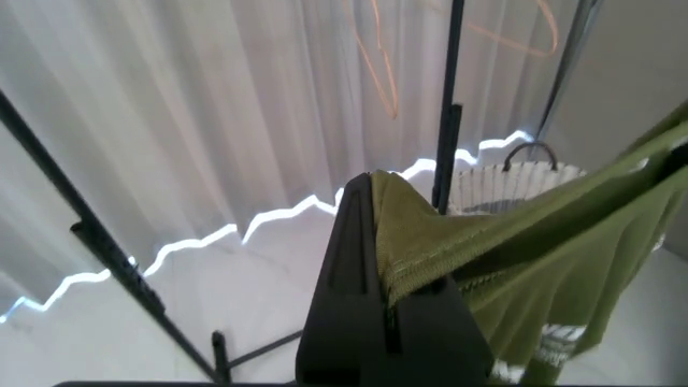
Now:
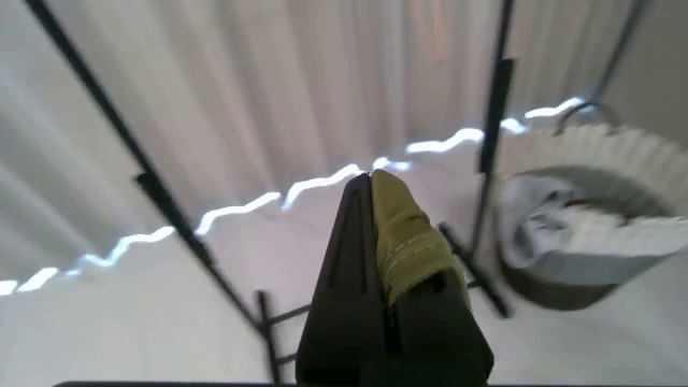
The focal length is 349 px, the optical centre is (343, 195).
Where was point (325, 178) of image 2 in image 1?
[286, 210]
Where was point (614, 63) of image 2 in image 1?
[552, 103]
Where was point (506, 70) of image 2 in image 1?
[453, 115]
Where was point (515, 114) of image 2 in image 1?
[468, 146]
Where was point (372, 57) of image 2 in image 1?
[330, 93]
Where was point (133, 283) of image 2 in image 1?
[73, 328]
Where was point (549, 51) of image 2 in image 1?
[496, 89]
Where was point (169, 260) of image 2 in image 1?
[112, 303]
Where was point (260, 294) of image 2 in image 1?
[215, 335]
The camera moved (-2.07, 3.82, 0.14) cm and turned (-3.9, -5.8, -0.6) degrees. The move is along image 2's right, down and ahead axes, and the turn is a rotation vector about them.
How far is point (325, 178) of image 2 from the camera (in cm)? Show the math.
Same point in image 1: (286, 210)
Lens distortion: small
With the camera's turn undone = (286, 210) rotated by (3.9, 5.8, 0.6) degrees = (322, 186)
Parallax in y = 186 - 178 = 8 px, too small to triangulate
Depth ~ 163.9 cm
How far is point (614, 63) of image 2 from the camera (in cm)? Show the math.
Same point in image 1: (552, 103)
Lens distortion: small
With the camera's turn undone = (552, 103) rotated by (3.9, 5.8, 0.6) degrees = (610, 72)
Parallax in y = 72 - 63 = 9 px, too small to triangulate
Depth ~ 144.8 cm
